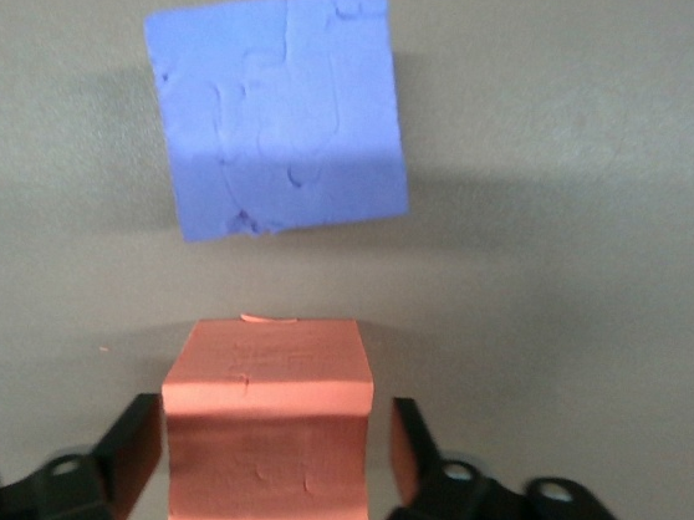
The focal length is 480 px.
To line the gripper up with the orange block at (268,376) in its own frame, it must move 27 mm up.
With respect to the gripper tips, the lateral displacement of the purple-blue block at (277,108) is 3 mm to the right.
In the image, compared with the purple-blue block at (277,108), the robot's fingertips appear lower.
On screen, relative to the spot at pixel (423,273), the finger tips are lower.
